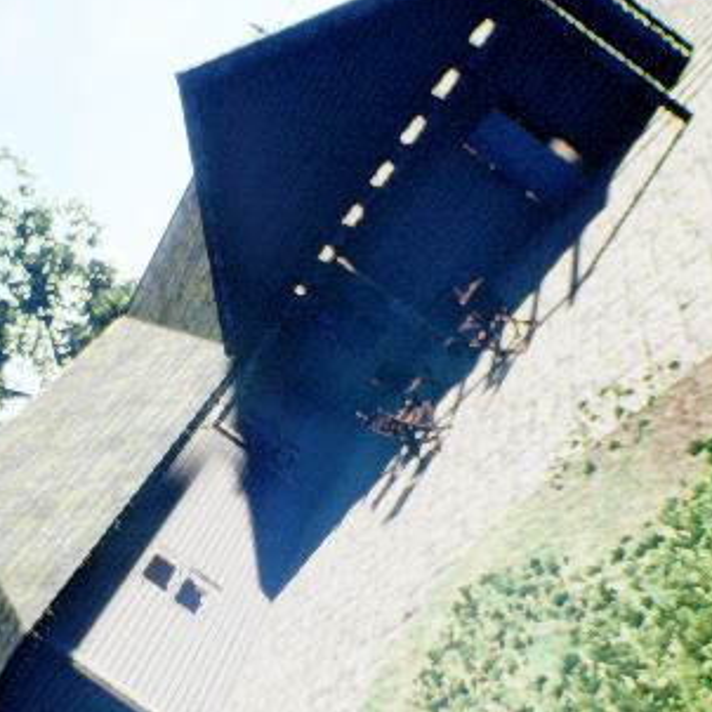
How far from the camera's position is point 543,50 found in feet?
51.0

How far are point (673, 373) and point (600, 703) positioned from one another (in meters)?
3.38

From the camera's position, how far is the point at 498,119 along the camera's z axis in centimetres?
1562

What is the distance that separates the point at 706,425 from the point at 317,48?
40.9ft

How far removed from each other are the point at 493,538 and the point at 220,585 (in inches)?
302

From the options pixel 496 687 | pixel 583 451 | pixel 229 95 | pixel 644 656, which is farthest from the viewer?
pixel 229 95

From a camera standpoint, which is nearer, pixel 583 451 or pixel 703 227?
pixel 583 451

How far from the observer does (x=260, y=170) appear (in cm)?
1753

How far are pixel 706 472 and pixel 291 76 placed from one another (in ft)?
43.5

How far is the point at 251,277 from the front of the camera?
18692 millimetres

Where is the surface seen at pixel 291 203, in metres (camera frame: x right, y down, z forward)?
(-1.59, -3.26, 17.70)

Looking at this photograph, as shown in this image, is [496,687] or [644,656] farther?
[496,687]

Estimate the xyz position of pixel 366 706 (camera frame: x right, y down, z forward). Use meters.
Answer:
(0.12, 3.58, 7.40)

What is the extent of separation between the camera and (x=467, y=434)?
434 inches

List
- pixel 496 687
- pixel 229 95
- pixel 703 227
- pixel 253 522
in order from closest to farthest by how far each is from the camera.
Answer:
pixel 496 687, pixel 703 227, pixel 253 522, pixel 229 95

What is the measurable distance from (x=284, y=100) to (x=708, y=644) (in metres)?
14.5

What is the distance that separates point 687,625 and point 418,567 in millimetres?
4663

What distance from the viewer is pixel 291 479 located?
17.1m

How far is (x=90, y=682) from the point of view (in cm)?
1125

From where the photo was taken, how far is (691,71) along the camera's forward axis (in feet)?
47.8

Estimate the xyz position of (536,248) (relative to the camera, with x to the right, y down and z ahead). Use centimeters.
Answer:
(317, -184, 1565)

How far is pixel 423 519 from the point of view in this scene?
10.1m

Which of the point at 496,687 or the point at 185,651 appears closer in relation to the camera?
the point at 496,687
